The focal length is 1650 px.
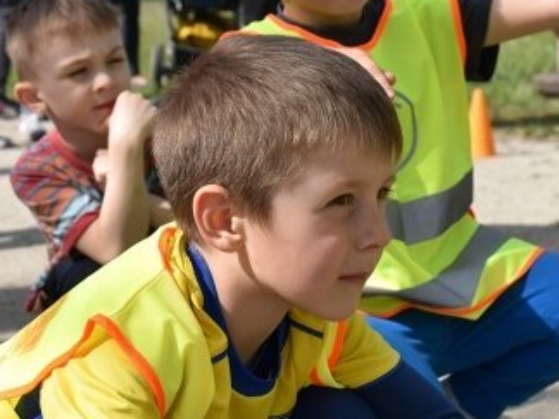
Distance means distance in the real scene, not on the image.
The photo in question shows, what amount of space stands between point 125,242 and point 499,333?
816mm

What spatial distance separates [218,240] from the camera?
221cm

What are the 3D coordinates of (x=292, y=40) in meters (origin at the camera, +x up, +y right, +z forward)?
(0.24, 0.02, 2.34)

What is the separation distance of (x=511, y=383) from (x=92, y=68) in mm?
1224

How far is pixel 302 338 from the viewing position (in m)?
2.38

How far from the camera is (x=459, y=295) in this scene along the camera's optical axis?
3.06 m

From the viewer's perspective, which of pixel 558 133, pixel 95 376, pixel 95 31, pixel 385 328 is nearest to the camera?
pixel 95 376

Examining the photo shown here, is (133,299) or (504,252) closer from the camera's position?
(133,299)

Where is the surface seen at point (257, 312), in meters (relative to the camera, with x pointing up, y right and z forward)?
(-0.14, -0.03, 2.27)

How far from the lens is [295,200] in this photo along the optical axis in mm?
2135

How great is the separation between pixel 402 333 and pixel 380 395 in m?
0.63

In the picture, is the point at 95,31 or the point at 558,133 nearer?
the point at 95,31

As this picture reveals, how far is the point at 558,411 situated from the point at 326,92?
1925 millimetres

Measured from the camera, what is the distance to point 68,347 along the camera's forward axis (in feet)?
6.89

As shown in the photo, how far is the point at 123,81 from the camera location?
3820 millimetres

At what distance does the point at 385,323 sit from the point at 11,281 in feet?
7.71

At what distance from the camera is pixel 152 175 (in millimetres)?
3661

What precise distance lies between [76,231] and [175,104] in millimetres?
1345

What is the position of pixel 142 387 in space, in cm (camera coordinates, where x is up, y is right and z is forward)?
(-22, -17, 207)

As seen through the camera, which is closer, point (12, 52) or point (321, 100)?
point (321, 100)

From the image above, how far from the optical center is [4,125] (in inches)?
329

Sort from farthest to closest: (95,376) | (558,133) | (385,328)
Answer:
(558,133)
(385,328)
(95,376)

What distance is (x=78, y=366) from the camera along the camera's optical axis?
6.85ft
